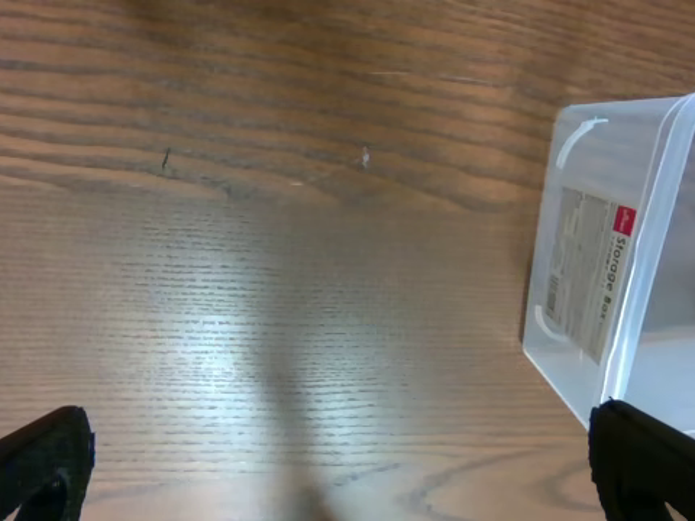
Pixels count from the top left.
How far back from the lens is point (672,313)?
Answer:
Roughly 33.9 cm.
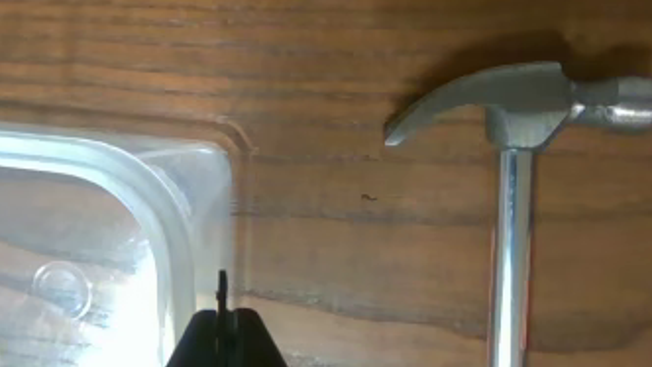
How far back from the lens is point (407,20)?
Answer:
Roughly 18.4 cm.
